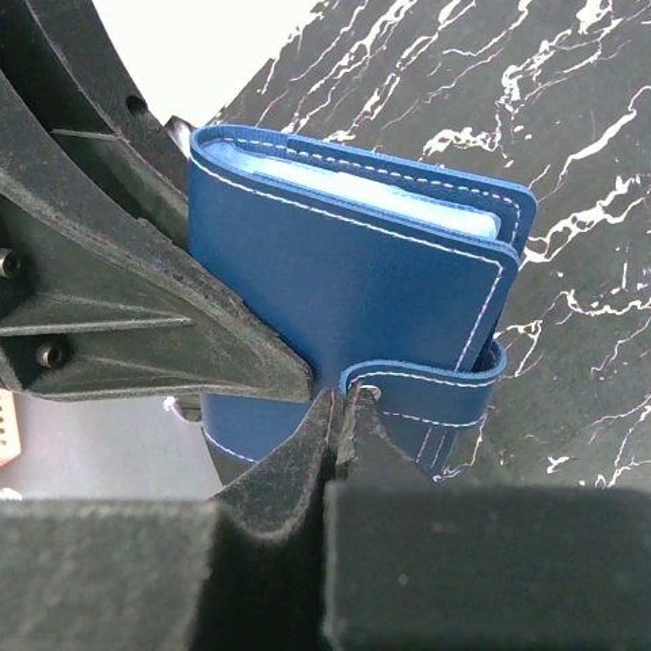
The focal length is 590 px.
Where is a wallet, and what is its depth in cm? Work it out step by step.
Position in the image: (376, 285)
Edge pixels: (209, 270), (492, 334)
Span in the image = sqrt((492 - 209)^2 + (334 - 270)^2) = 290 px
Actual span ≈ 6.8 cm
Depth = focal length * actual span / span in the image = 590 * 6.8 / 290 = 13.8 cm
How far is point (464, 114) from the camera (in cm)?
46.8
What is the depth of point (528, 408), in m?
0.39
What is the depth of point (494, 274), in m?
0.12
